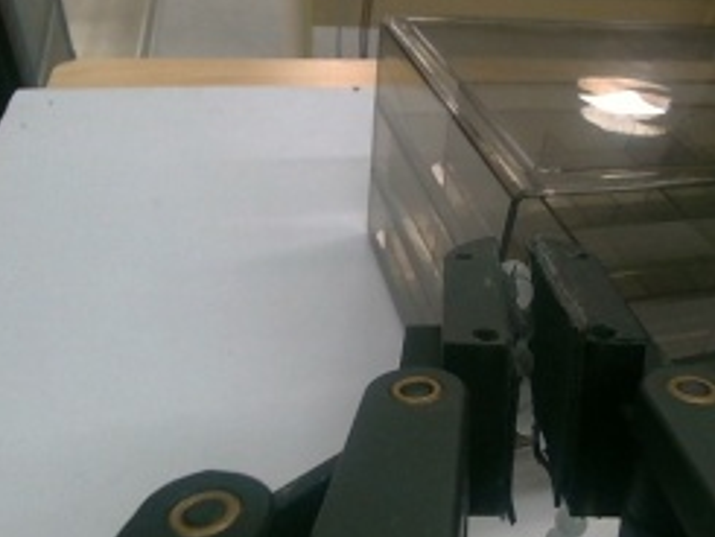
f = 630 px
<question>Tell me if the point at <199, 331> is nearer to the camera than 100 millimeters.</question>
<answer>nope</answer>
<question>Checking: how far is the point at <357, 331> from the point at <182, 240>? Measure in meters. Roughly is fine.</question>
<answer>approximately 0.09 meters</answer>
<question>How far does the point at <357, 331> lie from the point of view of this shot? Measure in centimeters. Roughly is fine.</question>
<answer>approximately 25 centimeters</answer>
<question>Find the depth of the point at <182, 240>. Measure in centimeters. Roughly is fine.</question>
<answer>approximately 29 centimeters</answer>
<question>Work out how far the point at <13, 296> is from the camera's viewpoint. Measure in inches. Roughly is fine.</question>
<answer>approximately 10 inches</answer>
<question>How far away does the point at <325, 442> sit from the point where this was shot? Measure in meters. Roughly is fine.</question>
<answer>approximately 0.21 meters</answer>
